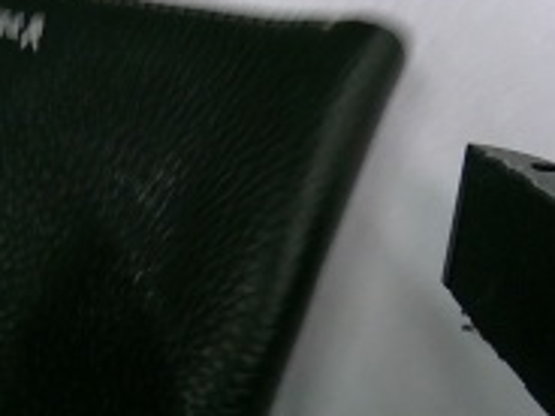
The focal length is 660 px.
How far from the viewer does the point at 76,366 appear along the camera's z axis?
99 millimetres

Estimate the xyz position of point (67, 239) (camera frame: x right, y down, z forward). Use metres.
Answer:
(-0.036, 0.005, 0.108)

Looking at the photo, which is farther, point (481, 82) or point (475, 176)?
point (481, 82)

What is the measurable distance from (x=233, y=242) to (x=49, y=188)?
0.117 ft

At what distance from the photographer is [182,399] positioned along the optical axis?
0.09 m

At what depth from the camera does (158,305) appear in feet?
0.33

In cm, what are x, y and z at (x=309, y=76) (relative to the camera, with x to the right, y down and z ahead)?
(0.5, -2.2, 11.3)

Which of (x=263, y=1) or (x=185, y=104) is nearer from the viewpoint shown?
(x=185, y=104)

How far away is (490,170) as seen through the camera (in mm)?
89

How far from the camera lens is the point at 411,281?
0.11 metres

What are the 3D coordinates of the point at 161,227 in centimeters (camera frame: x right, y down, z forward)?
(-1.9, 0.3, 10.6)

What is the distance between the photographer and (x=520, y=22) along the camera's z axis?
0.13 metres

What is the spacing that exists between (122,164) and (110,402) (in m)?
0.04

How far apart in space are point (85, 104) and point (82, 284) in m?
0.04

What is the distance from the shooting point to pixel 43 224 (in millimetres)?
109

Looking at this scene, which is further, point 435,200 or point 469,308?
point 435,200

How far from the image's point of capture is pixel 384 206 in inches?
4.65

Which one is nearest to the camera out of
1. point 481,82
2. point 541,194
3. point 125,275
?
point 541,194

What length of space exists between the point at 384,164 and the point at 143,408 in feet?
0.20

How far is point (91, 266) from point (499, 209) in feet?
0.20

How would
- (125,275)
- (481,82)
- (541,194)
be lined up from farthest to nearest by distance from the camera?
1. (481,82)
2. (125,275)
3. (541,194)

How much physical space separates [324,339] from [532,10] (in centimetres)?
7.1

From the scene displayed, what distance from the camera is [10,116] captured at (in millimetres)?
120
